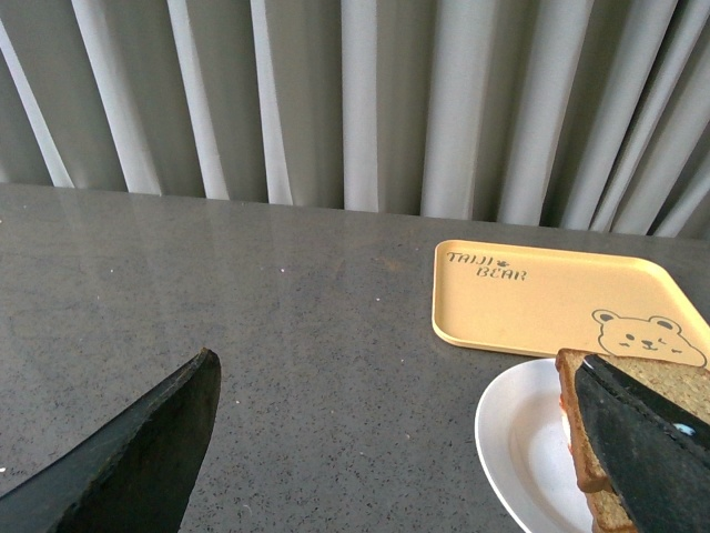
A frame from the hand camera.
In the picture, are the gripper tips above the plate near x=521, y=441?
Yes.
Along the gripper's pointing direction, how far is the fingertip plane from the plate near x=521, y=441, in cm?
It's 16.6 centimeters.
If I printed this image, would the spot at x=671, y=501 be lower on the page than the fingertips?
Yes.
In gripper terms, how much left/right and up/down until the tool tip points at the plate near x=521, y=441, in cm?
You'd go 12.9 centimeters right and 23.2 centimeters down.
